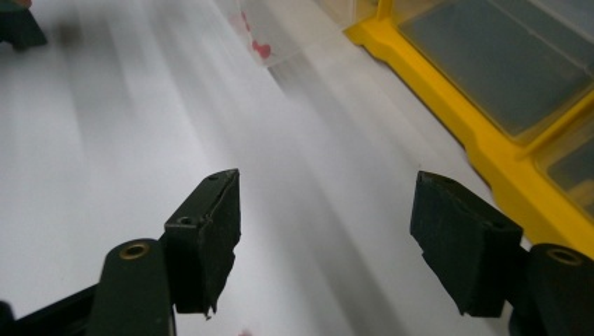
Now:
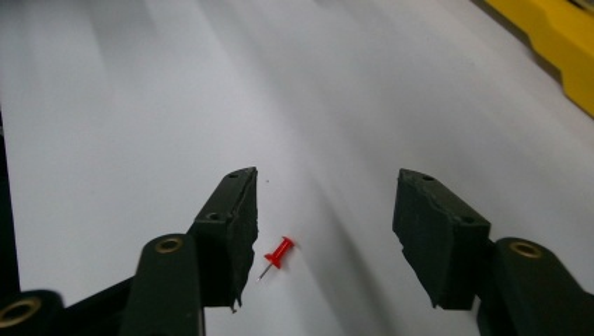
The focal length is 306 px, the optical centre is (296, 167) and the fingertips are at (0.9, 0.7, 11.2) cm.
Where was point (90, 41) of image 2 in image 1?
[70, 117]
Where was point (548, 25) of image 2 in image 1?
[477, 145]
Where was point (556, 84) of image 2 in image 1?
[488, 192]
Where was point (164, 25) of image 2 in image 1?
[142, 102]
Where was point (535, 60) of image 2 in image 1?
[472, 167]
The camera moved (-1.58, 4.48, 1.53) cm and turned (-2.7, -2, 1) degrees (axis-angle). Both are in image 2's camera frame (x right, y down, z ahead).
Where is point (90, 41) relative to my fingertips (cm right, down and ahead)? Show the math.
Match in image 1: (70, 117)
Lens distortion: small
Corrected for the turn = (70, 117) rotated by (2.7, 2, -1) degrees = (83, 107)
Parallax in y = 107 - 41 = 66 px
Pixels from centre = 107 - 167 = -60 px
Depth = (focal length * move down - pixels from centre * move ahead) / parallax = (306 * 4.48 - (-60) * 1.53) / 66 = (1370.88 - (-91.8)) / 66 = 1462.68 / 66 = 22.2 cm
Right of the camera ≈ -15.2 cm
Down from the camera ≈ -9.3 cm
From the fingertips = (right, down, depth) - fingertips = (-15.2, -9.3, 22.2) - (0.9, 0.7, 11.2) = (-16.1, -10.0, 11.0) cm
Between the fingers? no
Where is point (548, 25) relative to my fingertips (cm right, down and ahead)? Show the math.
Match in image 1: (477, 145)
Lens distortion: small
Corrected for the turn = (477, 145) rotated by (2.7, 2, -1) degrees = (492, 126)
Parallax in y = 126 - 25 = 101 px
Pixels from centre = 126 - 167 = -41 px
Depth = (focal length * move down - pixels from centre * move ahead) / parallax = (306 * 4.48 - (-41) * 1.53) / 101 = (1370.88 - (-62.73)) / 101 = 1433.61 / 101 = 14.2 cm
Right of the camera ≈ 11.8 cm
Down from the camera ≈ -6.7 cm
From the fingertips = (right, down, depth) - fingertips = (11.8, -6.7, 14.2) - (0.9, 0.7, 11.2) = (10.9, -7.4, 3.0) cm
Between the fingers? no
